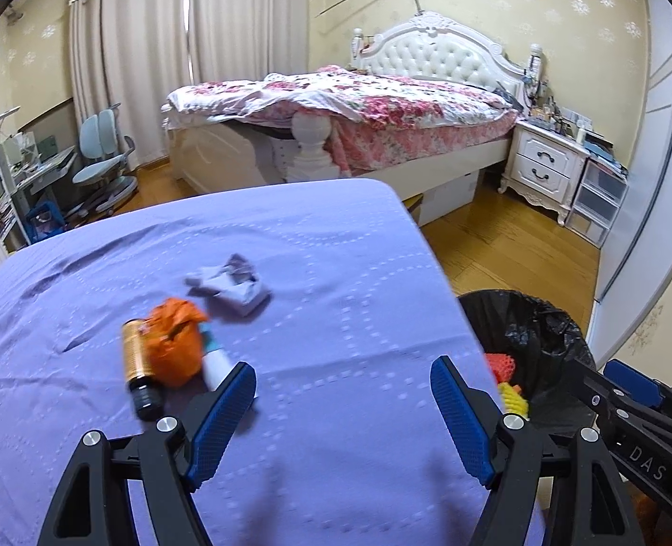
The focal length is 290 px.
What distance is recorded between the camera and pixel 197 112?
1021 mm

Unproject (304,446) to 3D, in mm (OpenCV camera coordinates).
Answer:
(-16, 87, 128)

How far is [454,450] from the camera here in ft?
0.393

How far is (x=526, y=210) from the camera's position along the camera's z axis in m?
1.593

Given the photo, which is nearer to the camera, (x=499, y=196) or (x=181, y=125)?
(x=181, y=125)

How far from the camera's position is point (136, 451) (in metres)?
0.058

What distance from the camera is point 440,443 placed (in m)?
0.124

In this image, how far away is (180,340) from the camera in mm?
137

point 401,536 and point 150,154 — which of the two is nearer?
point 401,536

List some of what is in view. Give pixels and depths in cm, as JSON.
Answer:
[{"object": "purple tablecloth", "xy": [319, 446], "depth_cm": 12.8}, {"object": "black cap", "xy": [147, 399], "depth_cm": 12.8}, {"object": "crumpled grey paper", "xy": [232, 288], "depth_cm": 19.4}, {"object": "white nightstand", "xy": [547, 166], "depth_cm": 139.0}, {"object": "white tube", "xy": [217, 367], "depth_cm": 15.0}, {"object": "crumpled orange wrapper", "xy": [178, 340], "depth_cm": 13.6}]

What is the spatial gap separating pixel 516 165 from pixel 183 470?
6.870 ft

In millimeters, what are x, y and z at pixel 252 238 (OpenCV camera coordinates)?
(-79, -33, 265)

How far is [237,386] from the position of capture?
0.096m

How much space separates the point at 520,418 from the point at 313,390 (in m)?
0.113

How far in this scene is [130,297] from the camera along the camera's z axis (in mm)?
210

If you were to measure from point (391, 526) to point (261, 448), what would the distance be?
77mm

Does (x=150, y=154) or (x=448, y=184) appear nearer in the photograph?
(x=448, y=184)

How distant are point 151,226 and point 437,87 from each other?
1832 mm
